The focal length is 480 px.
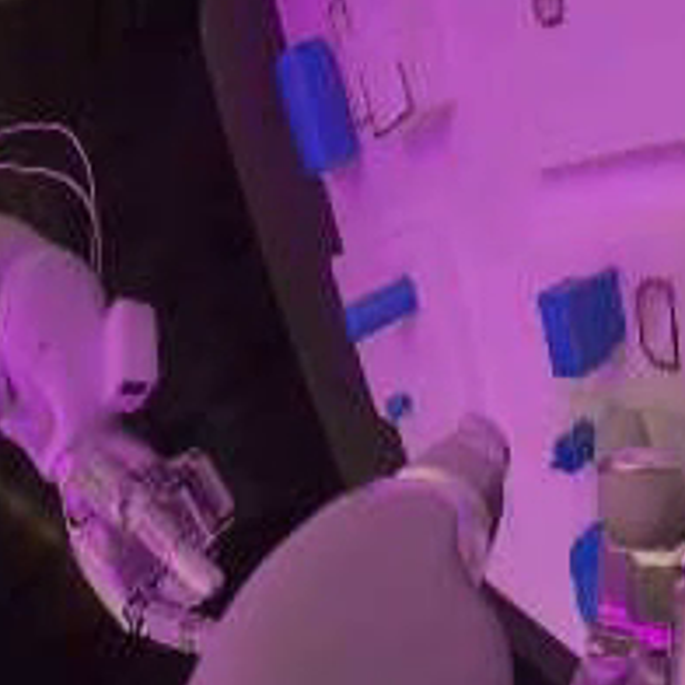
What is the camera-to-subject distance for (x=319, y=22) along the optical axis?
28.0 cm

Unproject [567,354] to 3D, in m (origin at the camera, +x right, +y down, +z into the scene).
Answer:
(0.062, 0.001, 0.124)

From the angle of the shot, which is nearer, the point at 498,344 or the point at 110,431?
the point at 498,344

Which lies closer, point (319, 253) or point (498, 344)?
point (498, 344)

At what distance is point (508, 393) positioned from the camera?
0.695 ft

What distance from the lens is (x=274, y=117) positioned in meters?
0.442

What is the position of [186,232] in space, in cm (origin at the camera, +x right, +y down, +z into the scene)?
(-24.9, -14.5, 77.3)

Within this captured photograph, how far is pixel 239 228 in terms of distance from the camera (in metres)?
0.769

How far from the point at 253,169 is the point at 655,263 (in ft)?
1.719

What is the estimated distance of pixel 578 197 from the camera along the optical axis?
14.0 centimetres

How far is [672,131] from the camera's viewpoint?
0.098m

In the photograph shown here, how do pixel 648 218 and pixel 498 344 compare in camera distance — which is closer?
pixel 648 218

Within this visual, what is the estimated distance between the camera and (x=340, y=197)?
0.330 metres

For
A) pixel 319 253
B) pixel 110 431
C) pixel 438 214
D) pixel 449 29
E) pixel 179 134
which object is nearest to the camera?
pixel 449 29

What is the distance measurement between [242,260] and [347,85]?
556mm

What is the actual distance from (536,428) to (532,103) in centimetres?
11.5

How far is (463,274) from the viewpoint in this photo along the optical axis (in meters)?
0.216

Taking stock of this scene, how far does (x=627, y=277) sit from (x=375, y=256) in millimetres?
185

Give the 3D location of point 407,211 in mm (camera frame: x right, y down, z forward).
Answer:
(31, -55, 248)

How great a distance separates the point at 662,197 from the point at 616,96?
2.6 centimetres

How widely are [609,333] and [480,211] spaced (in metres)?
0.079

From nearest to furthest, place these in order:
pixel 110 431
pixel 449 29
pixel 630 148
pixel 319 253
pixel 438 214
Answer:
pixel 630 148 < pixel 449 29 < pixel 438 214 < pixel 110 431 < pixel 319 253

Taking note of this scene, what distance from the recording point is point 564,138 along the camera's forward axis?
0.133 metres
